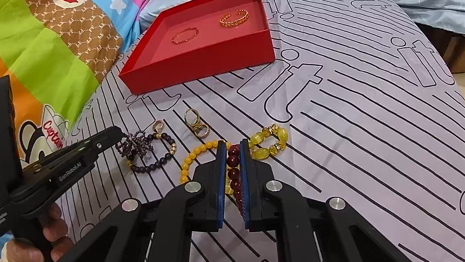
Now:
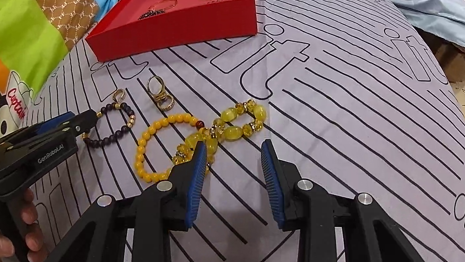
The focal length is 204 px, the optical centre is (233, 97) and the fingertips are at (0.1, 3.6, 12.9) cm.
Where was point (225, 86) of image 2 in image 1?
[251, 113]
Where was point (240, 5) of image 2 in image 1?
[257, 37]
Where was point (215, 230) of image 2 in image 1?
[250, 232]
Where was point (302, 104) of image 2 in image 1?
[317, 123]
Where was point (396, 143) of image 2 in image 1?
[402, 150]
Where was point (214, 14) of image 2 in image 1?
[235, 48]
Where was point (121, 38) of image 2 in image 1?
[154, 74]
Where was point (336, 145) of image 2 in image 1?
[347, 156]
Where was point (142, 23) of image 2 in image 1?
[170, 58]
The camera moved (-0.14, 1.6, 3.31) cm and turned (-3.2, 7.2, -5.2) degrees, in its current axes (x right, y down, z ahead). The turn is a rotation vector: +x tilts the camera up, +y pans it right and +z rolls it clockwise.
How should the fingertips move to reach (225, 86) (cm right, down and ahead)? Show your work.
Same point in image 1: (251, 113)
Lens distortion: small
Without the rotation = (251, 113) rotated by (3.2, -7.2, 5.2) degrees = (224, 102)
Parallax in y = 102 - 86 = 16 px
Pixels from centre = 102 - 97 = 5 px
Depth = (focal length * move down - pixels from centre * move ahead) / parallax = (204 * 1.6 - 5 * 3.31) / 16 = (326.4 - 16.55) / 16 = 309.85 / 16 = 19.4 cm
Right of the camera = (x - centre x) * depth / focal length = (225 - 233) * 19.4 / 204 = -0.8 cm
Down from the camera = (y - centre y) * depth / focal length = (86 - 97) * 19.4 / 204 = -1.0 cm
Offset = (right, down, depth) - fingertips = (-0.8, -1.0, 19.4) - (0.1, 3.6, 12.9) = (-0.9, -4.6, 6.5) cm
Between the fingers? no
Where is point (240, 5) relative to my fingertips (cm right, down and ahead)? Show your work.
Same point in image 1: (257, 37)
Lens distortion: too large to triangulate
Estimated depth ≈ 20.5 cm
Right of the camera ≈ 0.7 cm
Down from the camera ≈ -10.0 cm
Offset = (right, down, depth) - fingertips = (0.7, -10.0, 20.5) - (0.1, 3.6, 12.9) = (0.6, -13.6, 7.6) cm
Between the fingers? no
